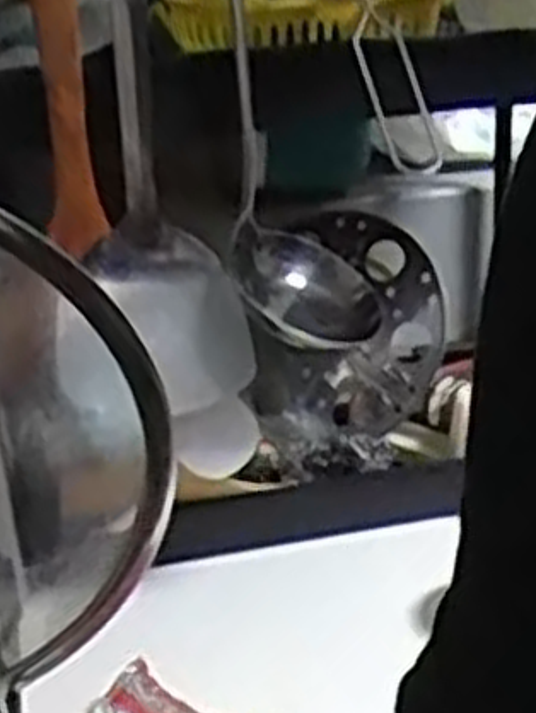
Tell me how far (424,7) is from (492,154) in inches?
8.82

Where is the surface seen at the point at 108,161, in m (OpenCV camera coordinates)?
(-0.082, -0.101, 0.664)

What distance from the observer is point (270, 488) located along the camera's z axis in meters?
0.77

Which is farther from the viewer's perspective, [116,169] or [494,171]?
[494,171]

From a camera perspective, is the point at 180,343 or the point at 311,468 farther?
the point at 311,468

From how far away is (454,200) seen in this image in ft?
3.00

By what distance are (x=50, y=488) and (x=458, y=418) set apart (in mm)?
254

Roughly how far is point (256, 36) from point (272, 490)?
10.60 inches

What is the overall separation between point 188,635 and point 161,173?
277 mm

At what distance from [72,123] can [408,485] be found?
0.30 meters

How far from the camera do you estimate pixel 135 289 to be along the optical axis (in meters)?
0.67

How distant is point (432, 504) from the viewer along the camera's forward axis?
0.79 m

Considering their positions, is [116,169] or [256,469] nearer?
[116,169]

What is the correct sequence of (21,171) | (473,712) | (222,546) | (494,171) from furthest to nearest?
(494,171), (222,546), (21,171), (473,712)

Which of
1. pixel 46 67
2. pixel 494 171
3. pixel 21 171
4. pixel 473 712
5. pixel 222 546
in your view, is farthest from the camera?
pixel 494 171

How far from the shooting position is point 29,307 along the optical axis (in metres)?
0.67

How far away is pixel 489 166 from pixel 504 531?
0.63 meters

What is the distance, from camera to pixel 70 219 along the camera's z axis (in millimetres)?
666

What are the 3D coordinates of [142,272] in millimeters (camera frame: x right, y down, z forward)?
(-65, -44, 668)

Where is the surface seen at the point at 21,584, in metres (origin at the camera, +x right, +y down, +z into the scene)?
(-0.142, 0.132, 0.740)

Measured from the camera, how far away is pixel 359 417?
82.5 centimetres

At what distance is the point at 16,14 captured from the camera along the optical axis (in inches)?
28.22

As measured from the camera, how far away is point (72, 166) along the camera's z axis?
652mm
